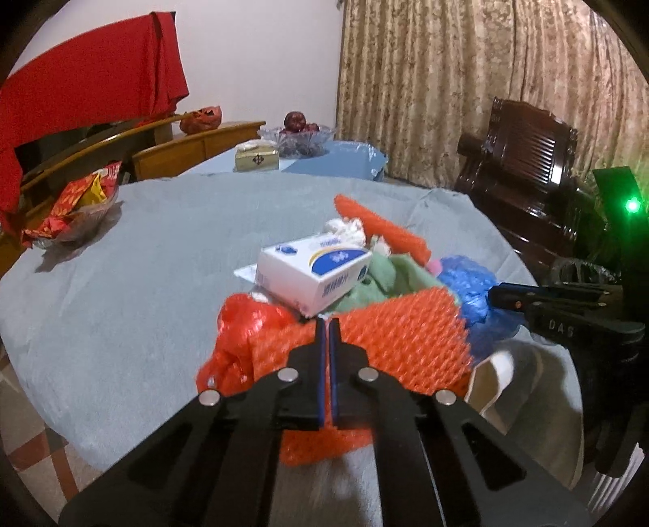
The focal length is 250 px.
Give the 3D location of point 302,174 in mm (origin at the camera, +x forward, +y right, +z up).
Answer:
(597, -59, 232)

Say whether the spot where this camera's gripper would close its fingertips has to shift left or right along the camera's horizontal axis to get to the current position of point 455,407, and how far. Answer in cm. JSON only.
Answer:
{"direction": "right", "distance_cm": 3.8}

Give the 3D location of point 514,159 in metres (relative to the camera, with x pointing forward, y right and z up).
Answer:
(1.262, 1.322, 0.752)

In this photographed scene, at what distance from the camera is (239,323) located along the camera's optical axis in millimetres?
145

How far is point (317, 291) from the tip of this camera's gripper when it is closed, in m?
0.04

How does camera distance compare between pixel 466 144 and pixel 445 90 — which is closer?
pixel 466 144

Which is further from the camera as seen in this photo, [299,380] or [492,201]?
[492,201]

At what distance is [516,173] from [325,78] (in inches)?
75.63

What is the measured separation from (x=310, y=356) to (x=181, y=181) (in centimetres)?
67.8

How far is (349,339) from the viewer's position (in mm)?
136

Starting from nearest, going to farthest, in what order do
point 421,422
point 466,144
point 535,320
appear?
point 421,422 → point 535,320 → point 466,144

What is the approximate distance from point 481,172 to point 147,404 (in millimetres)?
1564

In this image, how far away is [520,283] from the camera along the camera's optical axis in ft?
0.81

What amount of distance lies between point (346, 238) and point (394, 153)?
2231 mm

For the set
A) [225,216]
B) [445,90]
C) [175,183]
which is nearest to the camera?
[225,216]

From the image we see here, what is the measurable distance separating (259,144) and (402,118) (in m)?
1.88

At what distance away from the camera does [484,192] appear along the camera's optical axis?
107.4 cm

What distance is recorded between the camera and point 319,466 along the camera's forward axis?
12.5cm

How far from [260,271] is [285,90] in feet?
7.15

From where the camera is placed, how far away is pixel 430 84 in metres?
1.58

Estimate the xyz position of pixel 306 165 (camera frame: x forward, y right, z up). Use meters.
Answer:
(0.663, -0.055, 0.284)

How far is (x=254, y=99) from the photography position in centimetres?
157.7

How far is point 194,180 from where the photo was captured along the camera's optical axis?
56.3 cm

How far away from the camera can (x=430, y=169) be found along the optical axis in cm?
200.7

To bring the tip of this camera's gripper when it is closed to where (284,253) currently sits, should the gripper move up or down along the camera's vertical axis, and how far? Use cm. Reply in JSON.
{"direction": "up", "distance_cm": 4.4}

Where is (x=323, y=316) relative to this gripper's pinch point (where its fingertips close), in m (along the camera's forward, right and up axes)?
(0.059, -0.002, -0.004)

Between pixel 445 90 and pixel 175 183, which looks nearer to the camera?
pixel 175 183
